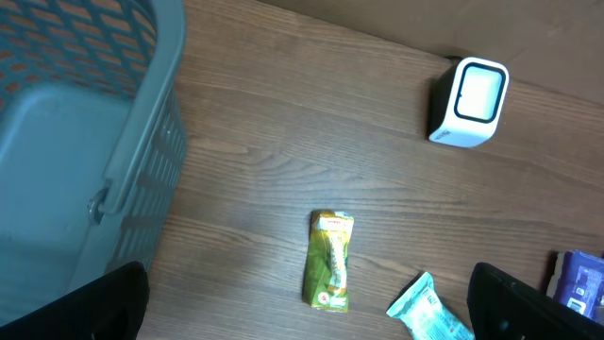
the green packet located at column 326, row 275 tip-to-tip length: 130 mm
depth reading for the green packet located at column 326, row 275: 420 mm
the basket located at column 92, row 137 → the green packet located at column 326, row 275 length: 379 mm
